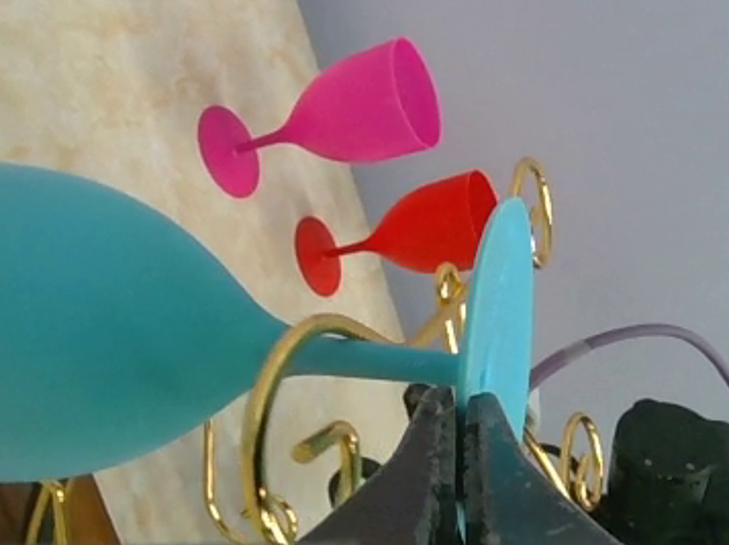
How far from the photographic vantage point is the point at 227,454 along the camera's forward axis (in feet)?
1.856

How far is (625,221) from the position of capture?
79.5 centimetres

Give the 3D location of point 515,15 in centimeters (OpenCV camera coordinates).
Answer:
(15.1, -25.6, 79.1)

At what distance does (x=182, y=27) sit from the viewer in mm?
636

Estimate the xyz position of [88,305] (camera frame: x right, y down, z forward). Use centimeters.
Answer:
(-5.8, 0.7, 17.7)

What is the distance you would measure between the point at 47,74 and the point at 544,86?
0.475m

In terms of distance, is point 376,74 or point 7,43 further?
point 376,74

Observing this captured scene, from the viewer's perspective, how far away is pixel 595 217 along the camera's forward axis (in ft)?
2.646

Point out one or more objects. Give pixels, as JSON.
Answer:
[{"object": "gold curl", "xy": [256, 435]}]

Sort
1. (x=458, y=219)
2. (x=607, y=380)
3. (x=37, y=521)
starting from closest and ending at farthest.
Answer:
(x=37, y=521)
(x=458, y=219)
(x=607, y=380)

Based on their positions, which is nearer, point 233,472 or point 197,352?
point 197,352

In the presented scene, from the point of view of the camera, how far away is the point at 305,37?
0.817 metres

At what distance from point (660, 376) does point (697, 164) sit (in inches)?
8.96

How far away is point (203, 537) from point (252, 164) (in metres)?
0.302

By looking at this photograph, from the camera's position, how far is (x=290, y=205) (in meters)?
0.718

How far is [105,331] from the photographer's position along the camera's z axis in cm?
17.5

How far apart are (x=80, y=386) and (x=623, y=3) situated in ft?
2.326

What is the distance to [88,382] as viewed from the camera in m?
0.174
